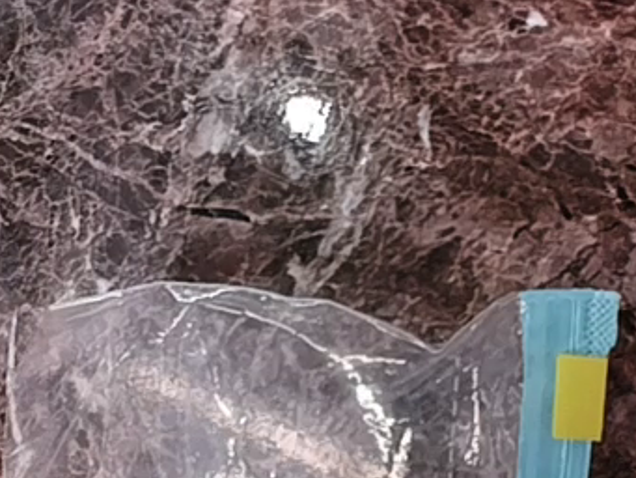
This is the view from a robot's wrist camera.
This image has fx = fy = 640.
**Figure out whether the spot at (379, 312) or the spot at (32, 14) is nearer the camera.
1) the spot at (32, 14)
2) the spot at (379, 312)**
2

**how far away is the spot at (401, 118) from the camera in this shot
1) 0.01 meters
2) 0.13 meters
3) 0.06 meters
4) 0.03 meters**
2

**what is distance of the spot at (321, 286) to the camera
1) 0.14 meters
2) 0.09 meters
3) 0.04 meters
4) 0.06 meters**
1

**From where this photo was taken, how far away is the spot at (332, 127)?
1) 0.08 meters
2) 0.23 meters
3) 0.14 meters**
3

**Where along the depth axis is the spot at (429, 351), counting from the camera?
1) 0.23 meters
2) 0.13 meters**
2

**Find the distance between the spot at (433, 391) and the camera.
1) 0.12 meters
2) 0.01 meters
3) 0.03 meters
4) 0.06 meters**
1

**Calculate the distance from the spot at (401, 118) to the spot at (321, 286). Roughly is fine.**
0.04 meters

